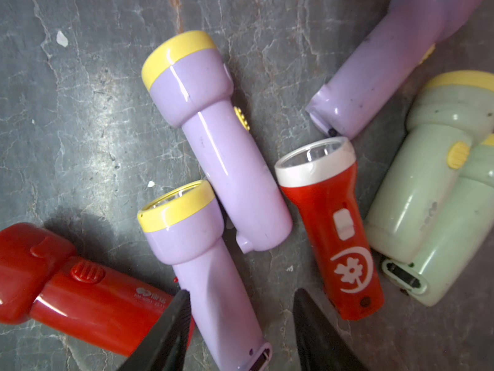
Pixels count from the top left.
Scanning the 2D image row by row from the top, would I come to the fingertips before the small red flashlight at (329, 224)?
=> no
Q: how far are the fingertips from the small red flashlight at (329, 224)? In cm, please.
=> 7.0 centimeters
